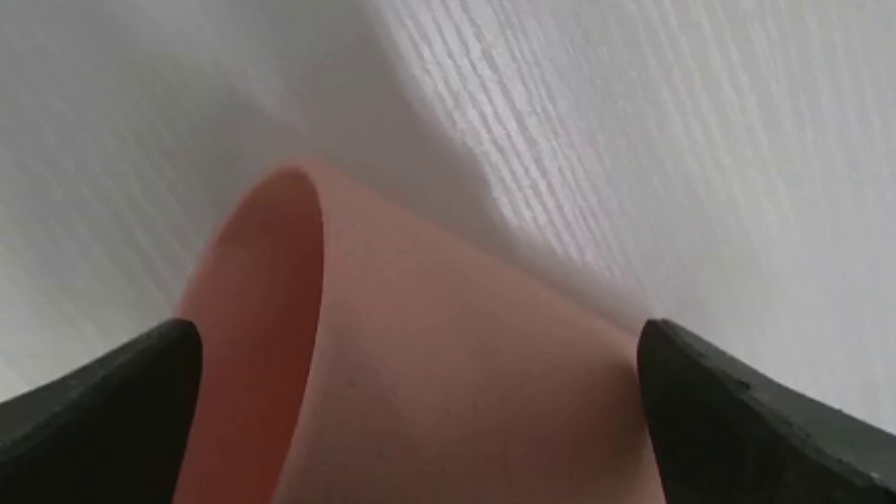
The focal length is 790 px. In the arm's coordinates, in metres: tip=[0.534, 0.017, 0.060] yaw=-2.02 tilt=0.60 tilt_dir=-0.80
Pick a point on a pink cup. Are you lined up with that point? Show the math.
Pink cup: pixel (436, 482)
Where the gripper would land, going straight down: (416, 334)
Offset right in the image ≈ -0.006 m, ignoring height (the point only appears right of the landing spot because of the viewpoint)
Offset up in the image ≈ -0.003 m
Image right, in the arm's axes = (cos(yaw), sin(yaw)) = (cos(-2.02), sin(-2.02)) = (-0.434, -0.901)
Image up, in the arm's axes = (-sin(yaw), cos(yaw)) = (0.901, -0.434)
Move = offset right × image right + offset up × image up = -0.006 × (-0.434, -0.901) + (-0.003) × (0.901, -0.434) = (0.000, 0.007) m
Goal = tip + move = (0.534, 0.017) + (0.000, 0.007) = (0.534, 0.024) m
Length of the move = √(0.000² + 0.007²) = 0.007 m
Lined up (within 0.02 m)? 0.007 < 0.02, so yes
